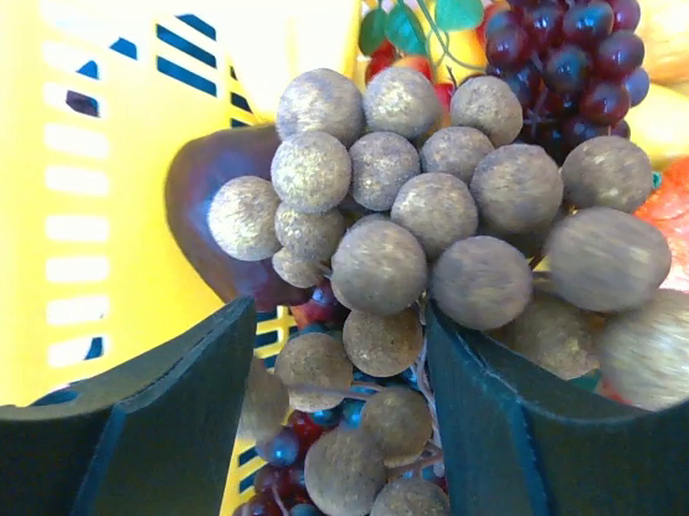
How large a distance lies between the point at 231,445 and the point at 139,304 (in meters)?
0.11

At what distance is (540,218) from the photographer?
0.409 feet

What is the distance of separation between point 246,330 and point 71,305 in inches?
3.57

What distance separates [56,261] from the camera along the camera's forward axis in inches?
7.15

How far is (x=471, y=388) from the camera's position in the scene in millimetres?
90

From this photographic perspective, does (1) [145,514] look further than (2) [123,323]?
No

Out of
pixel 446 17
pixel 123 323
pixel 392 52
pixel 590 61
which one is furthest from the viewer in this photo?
pixel 392 52

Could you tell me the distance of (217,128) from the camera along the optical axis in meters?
0.26

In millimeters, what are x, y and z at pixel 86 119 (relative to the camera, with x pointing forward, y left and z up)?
(192, 102, 55)

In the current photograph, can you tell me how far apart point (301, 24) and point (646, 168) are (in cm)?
15.7

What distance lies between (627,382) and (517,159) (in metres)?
0.06

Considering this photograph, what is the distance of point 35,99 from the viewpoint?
0.576 ft

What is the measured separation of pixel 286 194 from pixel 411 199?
0.04 metres

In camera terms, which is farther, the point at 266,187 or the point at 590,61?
the point at 590,61

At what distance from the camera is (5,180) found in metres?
0.17

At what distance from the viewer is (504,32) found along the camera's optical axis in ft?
0.64

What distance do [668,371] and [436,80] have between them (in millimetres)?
190

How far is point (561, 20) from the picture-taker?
187mm

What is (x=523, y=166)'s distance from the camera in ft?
0.40

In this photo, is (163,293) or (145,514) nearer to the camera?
(145,514)

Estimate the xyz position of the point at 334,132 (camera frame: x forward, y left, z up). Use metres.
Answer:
(0.148, 0.003, 0.039)

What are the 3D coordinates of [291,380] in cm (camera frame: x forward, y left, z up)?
(15.5, 1.7, -3.9)

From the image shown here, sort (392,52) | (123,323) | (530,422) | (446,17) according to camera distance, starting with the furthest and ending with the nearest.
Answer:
(392,52) > (446,17) > (123,323) > (530,422)
